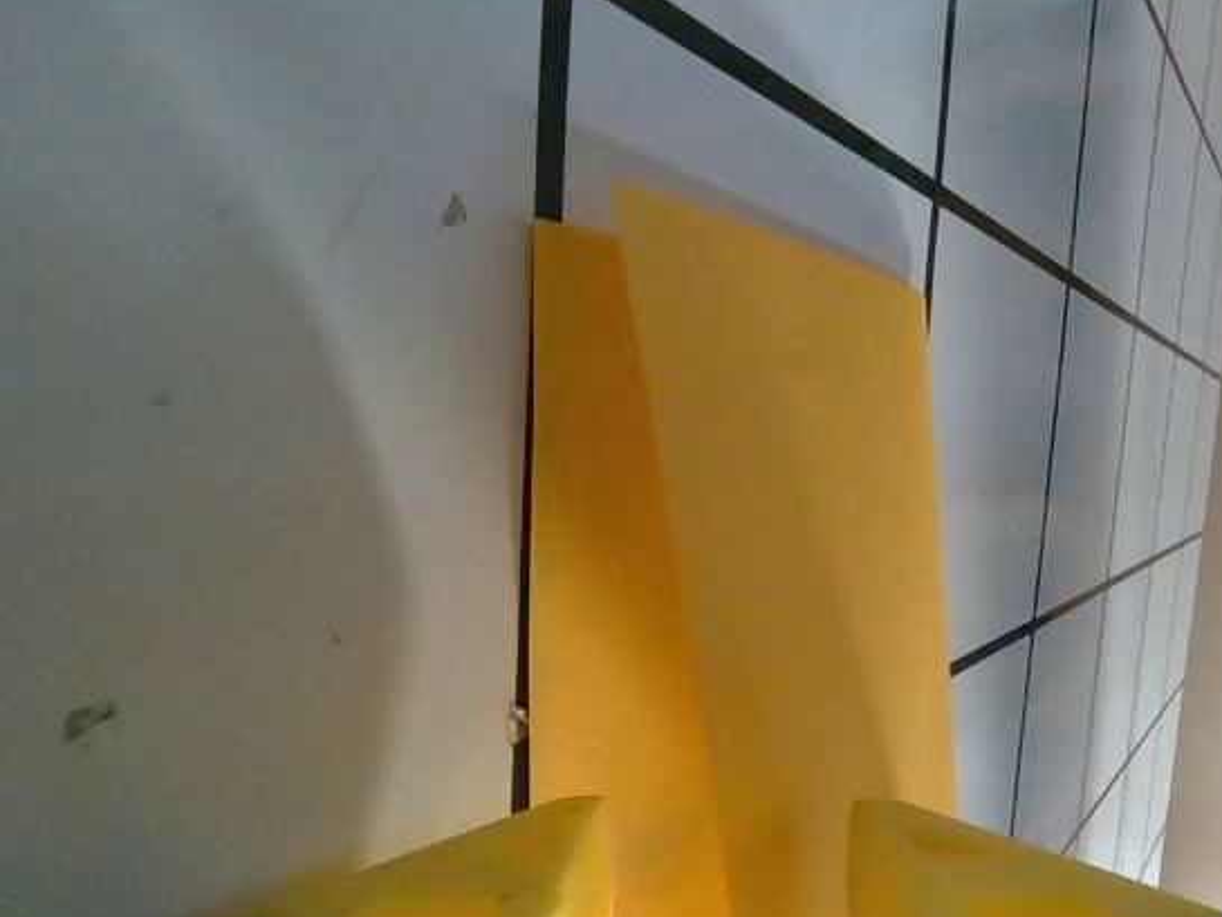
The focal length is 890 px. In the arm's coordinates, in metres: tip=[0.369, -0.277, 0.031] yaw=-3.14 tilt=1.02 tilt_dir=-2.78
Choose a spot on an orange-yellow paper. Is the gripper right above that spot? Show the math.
Orange-yellow paper: at (741, 624)
Spot straight below the gripper: (595, 796)
Offset right in the picture ≈ 0.023 m
Offset up in the picture ≈ 0.016 m
Picture right, in the arm's axes = (cos(yaw), sin(yaw)) = (cos(-3.14), sin(-3.14)) = (-1.000, -0.002)
Picture up, in the arm's axes = (-sin(yaw), cos(yaw)) = (0.002, -1.000)
Move = offset right × picture right + offset up × picture up = 0.023 × (-1.000, -0.002) + 0.016 × (0.002, -1.000) = (-0.023, -0.016) m
New position = tip + move = (0.369, -0.277) + (-0.023, -0.016) = (0.346, -0.293) m
Length of the move = √((-0.023)² + (-0.016)²) = 0.028 m
Lined up (within 0.02 m)? 0.028 ≥ 0.02, so no
